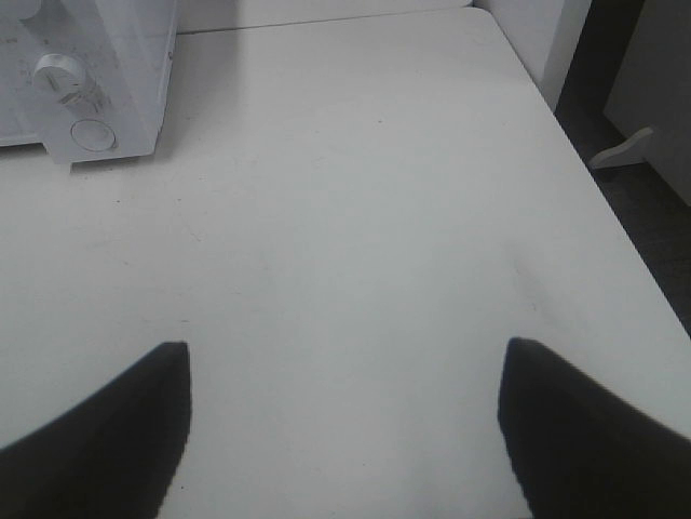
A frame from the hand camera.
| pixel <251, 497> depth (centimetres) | 32.9 |
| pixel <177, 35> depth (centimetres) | 67.8 |
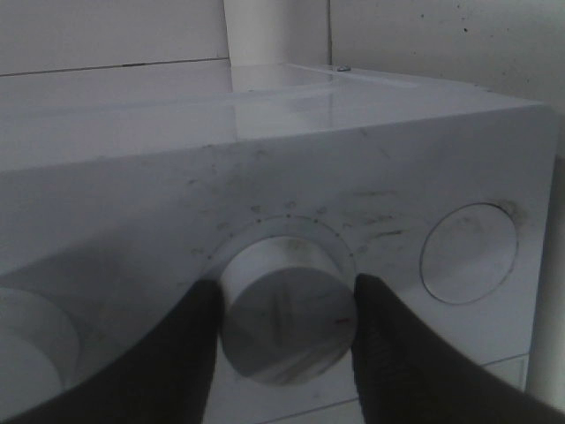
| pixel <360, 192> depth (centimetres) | 12.8 |
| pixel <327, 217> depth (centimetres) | 12.8 |
